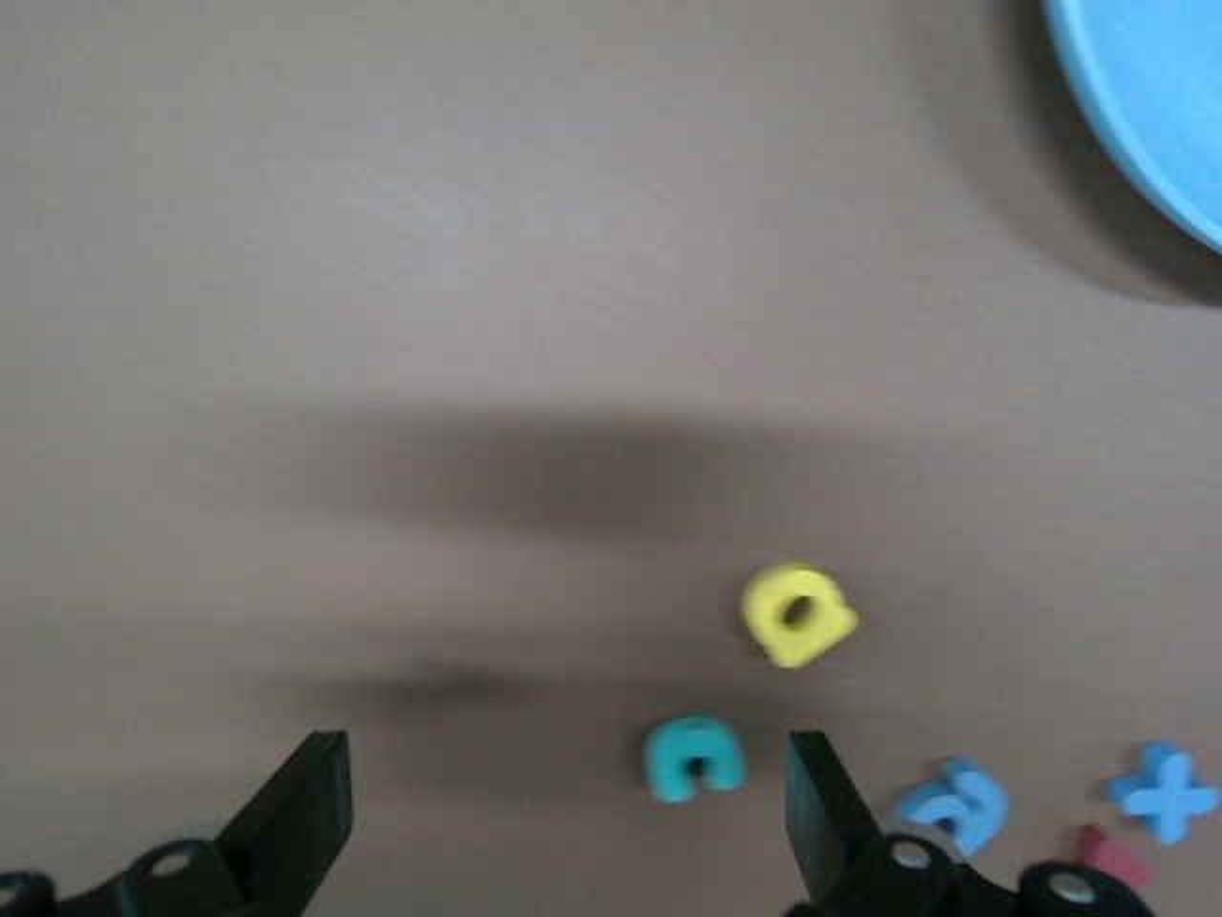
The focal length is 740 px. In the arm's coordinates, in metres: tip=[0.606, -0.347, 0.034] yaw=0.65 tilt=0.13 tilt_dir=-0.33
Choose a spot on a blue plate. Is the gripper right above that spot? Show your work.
Blue plate: at (1138, 58)
Going straight down, the gripper lands at: (568, 658)
Offset right in the picture: about 0.151 m
Offset up in the picture: about 0.157 m
Picture right, in the arm's axes = (cos(yaw), sin(yaw)) = (cos(0.65), sin(0.65)) = (0.796, 0.605)
Picture up, in the arm's axes = (-sin(yaw), cos(yaw)) = (-0.605, 0.796)
Move = offset right * picture right + offset up * picture up = 0.151 * (0.796, 0.605) + 0.157 * (-0.605, 0.796) = (0.025, 0.216) m
Goal = tip + move = (0.606, -0.347) + (0.025, 0.216) = (0.631, -0.131) m
Distance to move = sqrt(0.025^2 + 0.216^2) = 0.217 m
Lined up (within 0.02 m)? 0.217 >= 0.02, so no
